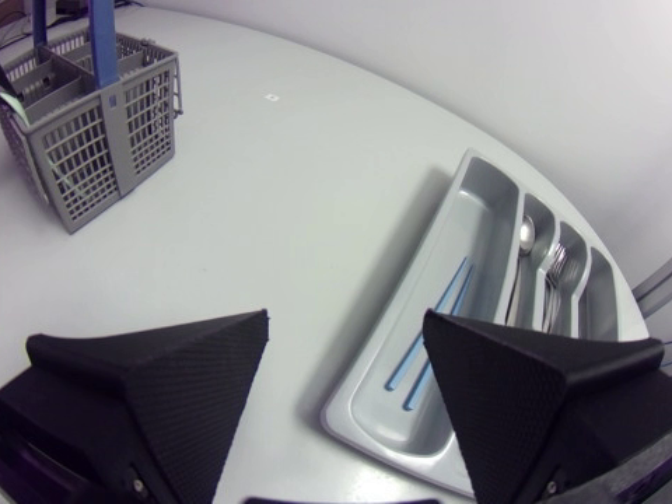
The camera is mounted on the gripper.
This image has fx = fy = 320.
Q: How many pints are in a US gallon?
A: 8 pints
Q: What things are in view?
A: A cutlery tray holding chopsticks, a spoon and forks, a plastic basket with a handle, and two black gripper fingers on a white table.
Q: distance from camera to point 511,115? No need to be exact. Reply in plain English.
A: The camera sees point 511,115 at a depth of 533 mm.
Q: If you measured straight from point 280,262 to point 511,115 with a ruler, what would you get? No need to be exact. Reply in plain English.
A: The distance separating point 280,262 and point 511,115 is roughly 561 mm.
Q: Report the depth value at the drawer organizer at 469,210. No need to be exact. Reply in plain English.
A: The drawer organizer at 469,210 appears at a camera distance of 381 mm.
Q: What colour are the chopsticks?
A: The chopsticks are blue.
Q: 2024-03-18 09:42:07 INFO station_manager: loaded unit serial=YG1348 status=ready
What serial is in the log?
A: YG1348
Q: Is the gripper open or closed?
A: It's open.
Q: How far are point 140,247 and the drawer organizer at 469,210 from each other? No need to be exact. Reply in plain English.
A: A string stretched from point 140,247 to the drawer organizer at 469,210 would measure 371 mm.
